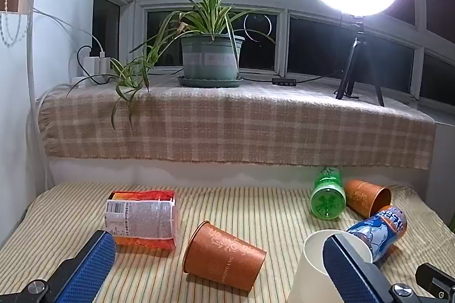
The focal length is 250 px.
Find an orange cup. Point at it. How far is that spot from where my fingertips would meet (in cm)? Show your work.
Where the fingertips would meet: pixel (215, 230), depth: about 13.1 cm
Orange cup: pixel (221, 257), depth: about 26.6 cm
Forward = object depth - fingertip depth = 26.6 - 13.1 = 13.5 cm
Right of the fingertips: about 0.6 cm
Down from the fingertips: about 6.8 cm
Total distance = sqrt(forward^2 + right^2 + down^2) = sqrt(13.5^2 + 0.6^2 + 6.8^2) = 15.1 cm
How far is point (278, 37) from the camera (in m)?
1.070
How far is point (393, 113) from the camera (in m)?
0.445
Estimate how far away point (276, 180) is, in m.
0.511
